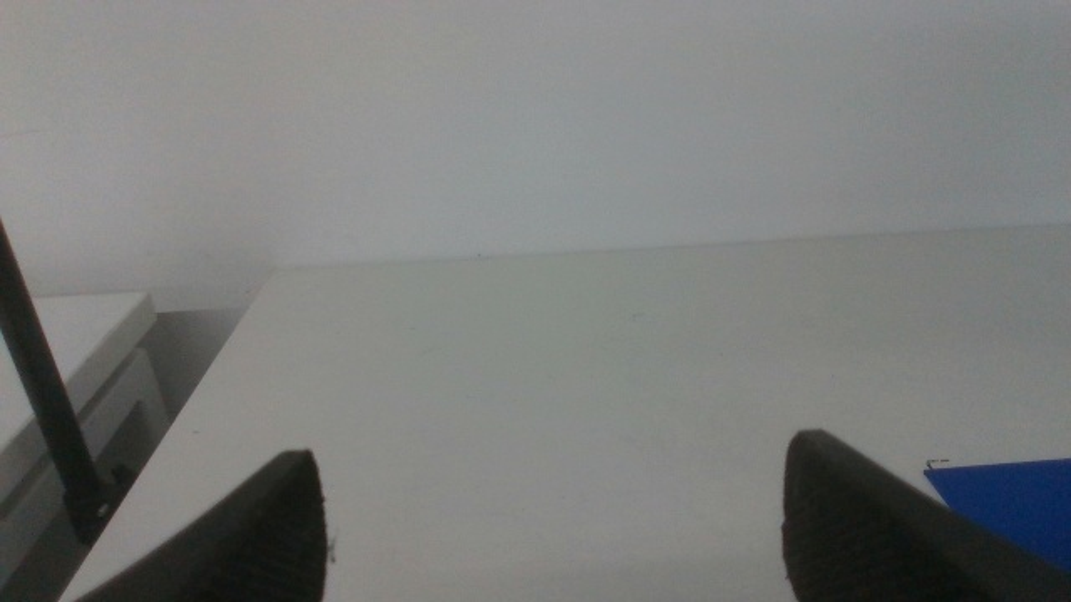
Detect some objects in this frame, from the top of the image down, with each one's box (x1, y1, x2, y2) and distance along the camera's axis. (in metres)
black metal pole: [0, 221, 104, 500]; 0.440 m
white drawer cabinet: [0, 294, 169, 589]; 0.562 m

